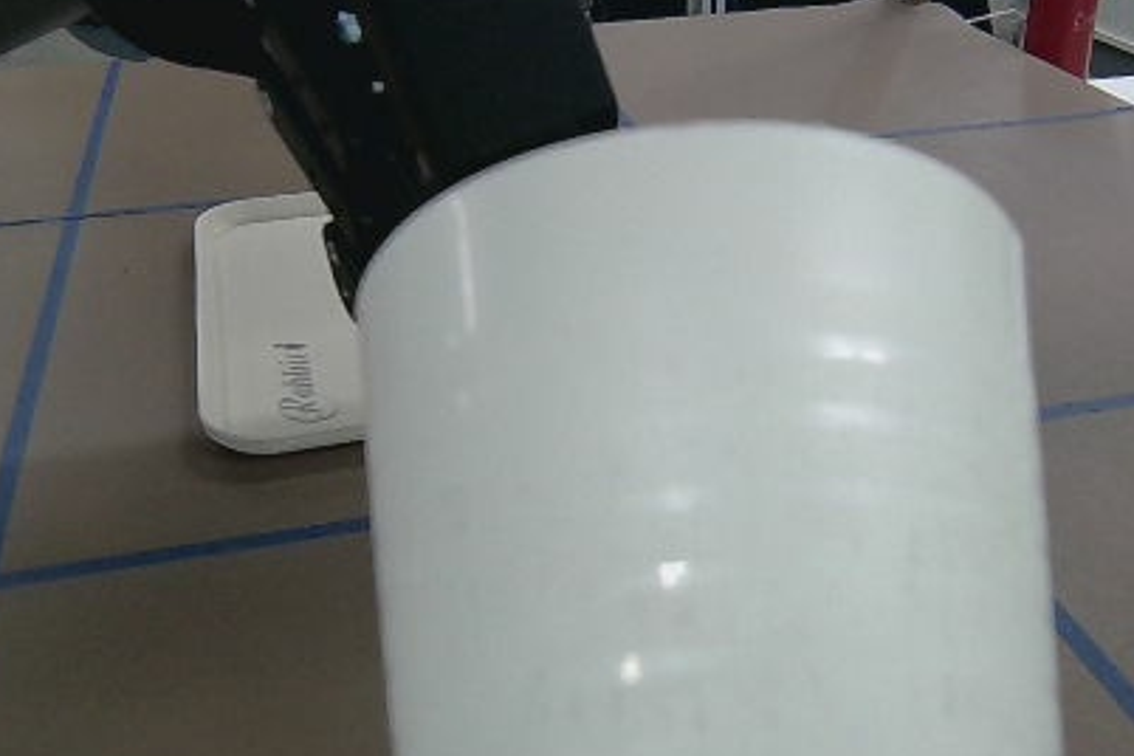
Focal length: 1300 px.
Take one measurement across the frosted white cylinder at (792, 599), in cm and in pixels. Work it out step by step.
Actual size ≈ 6.8 cm
Edge pixels: (386, 628), (1047, 582)
Size in pixels = √((1047 − 386)² + (628 − 582)²) = 663 px
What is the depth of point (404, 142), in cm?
19.6
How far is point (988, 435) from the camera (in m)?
0.13
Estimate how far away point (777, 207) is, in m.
0.12
